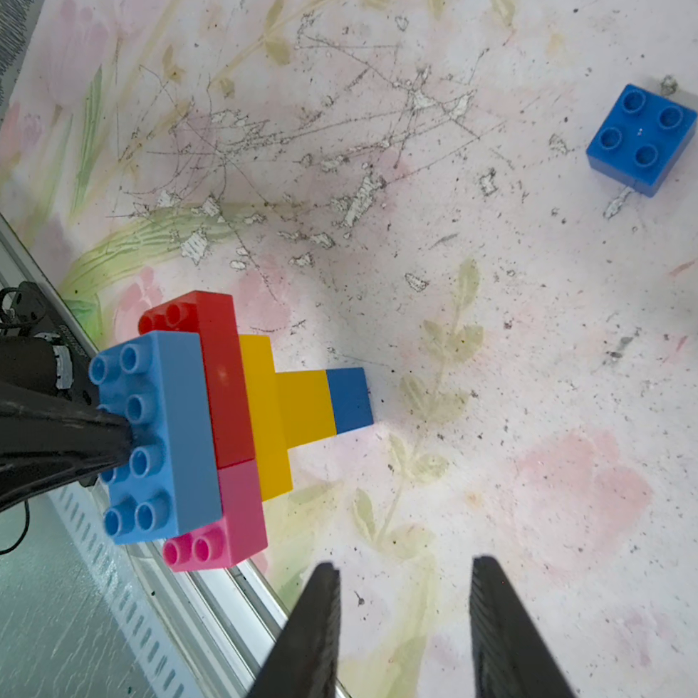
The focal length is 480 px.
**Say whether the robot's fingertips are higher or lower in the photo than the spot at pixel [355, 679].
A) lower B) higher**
B)

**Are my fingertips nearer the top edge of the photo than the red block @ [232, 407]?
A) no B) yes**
A)

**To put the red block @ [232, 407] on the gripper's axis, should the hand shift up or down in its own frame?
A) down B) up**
A)

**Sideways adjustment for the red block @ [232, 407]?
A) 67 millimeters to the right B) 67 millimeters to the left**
B)

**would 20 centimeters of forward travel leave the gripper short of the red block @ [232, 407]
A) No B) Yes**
A)

